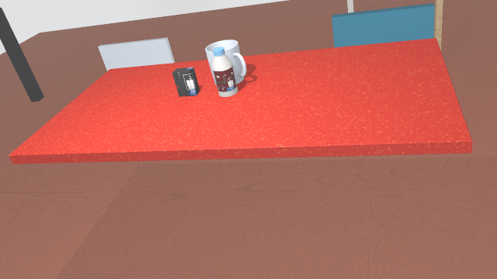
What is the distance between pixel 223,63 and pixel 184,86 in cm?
14.7 centimetres
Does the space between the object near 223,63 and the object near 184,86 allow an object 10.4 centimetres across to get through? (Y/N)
N
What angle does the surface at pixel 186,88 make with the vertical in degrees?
0 degrees
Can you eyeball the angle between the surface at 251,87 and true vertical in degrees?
90 degrees
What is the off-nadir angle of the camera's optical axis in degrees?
59 degrees
